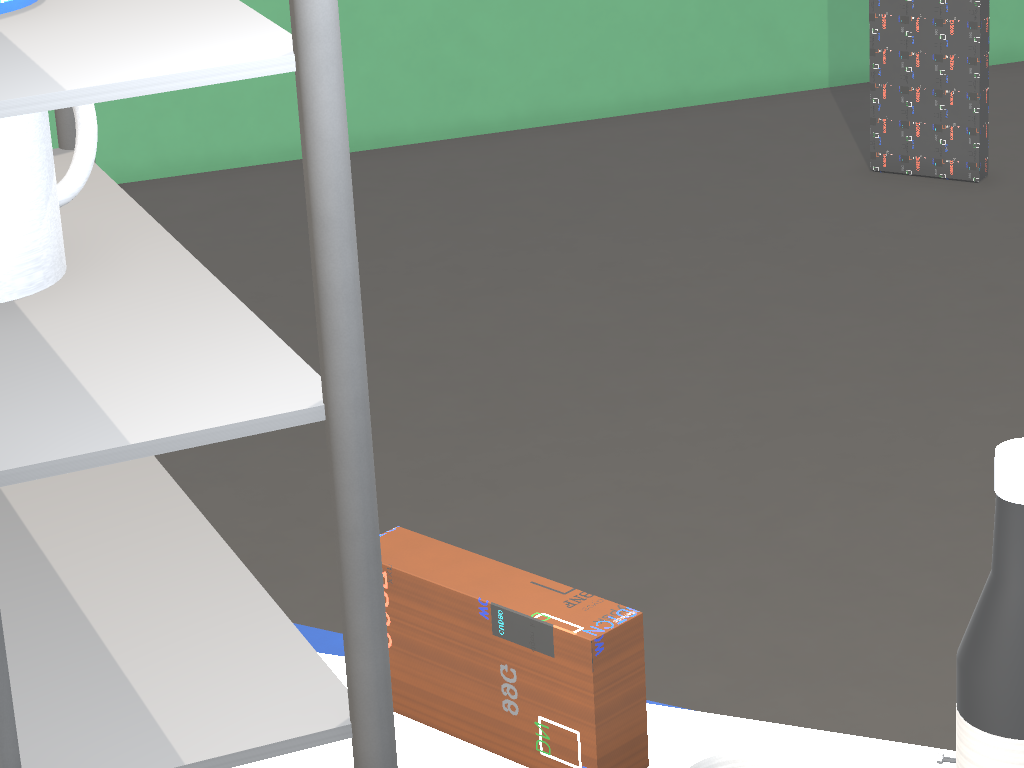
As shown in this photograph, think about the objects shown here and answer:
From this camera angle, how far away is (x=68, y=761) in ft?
3.639

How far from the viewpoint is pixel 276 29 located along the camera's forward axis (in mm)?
1061

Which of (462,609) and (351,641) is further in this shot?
(462,609)

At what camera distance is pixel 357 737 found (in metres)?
1.124

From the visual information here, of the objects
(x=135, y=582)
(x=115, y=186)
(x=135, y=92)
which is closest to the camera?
(x=135, y=92)

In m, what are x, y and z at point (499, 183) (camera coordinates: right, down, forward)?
(-0.020, -0.319, 4.449)

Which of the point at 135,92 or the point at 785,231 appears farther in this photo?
the point at 785,231

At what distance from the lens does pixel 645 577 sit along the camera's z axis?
3074mm

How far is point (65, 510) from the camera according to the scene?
1.341m

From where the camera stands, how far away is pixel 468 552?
4.636 ft

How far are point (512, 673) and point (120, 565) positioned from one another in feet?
0.676

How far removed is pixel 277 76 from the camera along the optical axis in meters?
4.574

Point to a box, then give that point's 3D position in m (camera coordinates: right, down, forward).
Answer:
[512,658], at (0.000, 0.133, 1.359)

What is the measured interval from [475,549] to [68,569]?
6.225ft

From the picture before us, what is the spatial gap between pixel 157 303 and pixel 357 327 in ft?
0.534

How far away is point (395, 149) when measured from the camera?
465.6 centimetres

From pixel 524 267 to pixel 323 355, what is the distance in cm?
300.3

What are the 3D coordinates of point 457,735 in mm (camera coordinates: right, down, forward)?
(-27, 177, 1408)
